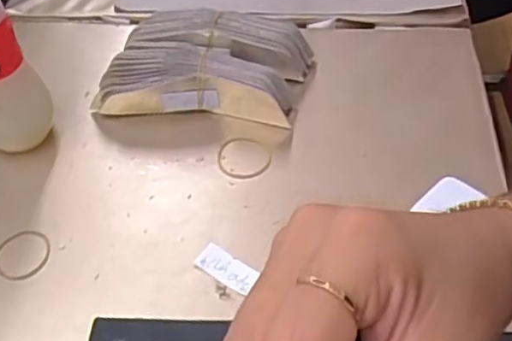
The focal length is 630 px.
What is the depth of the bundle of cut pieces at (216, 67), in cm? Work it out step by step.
Opposite edges: (112, 59), (311, 73)
Real span ≈ 19.5 cm
Span in the image = √((311 - 112)² + (73 - 59)²) = 199 px
Distance = focal length × real span / span in the image = 630 × 19.5 / 199 = 61.7 cm
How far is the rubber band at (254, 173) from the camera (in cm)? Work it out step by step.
Opposite edges: (216, 158), (271, 158)
Real span ≈ 5.0 cm
Span in the image = 271 - 216 = 55 px
Distance = focal length × real span / span in the image = 630 × 5.0 / 55 = 57.3 cm
